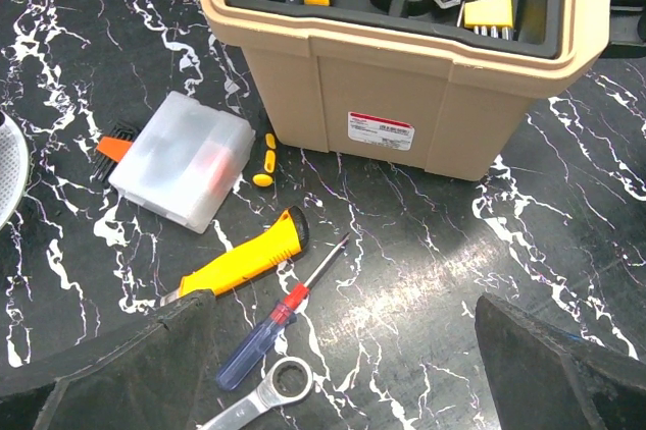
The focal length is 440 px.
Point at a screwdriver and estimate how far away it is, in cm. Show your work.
Location: (257, 343)
Edges: (220, 387), (348, 236)
Size in pixels = √((348 - 220)² + (387 - 236)²) = 198 px
Actual size ≈ 16.4 cm
Depth = focal length × actual size / size in pixels = 440 × 16.4 / 198 = 36.4 cm
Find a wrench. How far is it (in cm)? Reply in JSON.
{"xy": [276, 394], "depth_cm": 34.5}
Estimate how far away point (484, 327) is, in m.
0.141
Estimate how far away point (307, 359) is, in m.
0.365
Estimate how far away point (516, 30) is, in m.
0.310
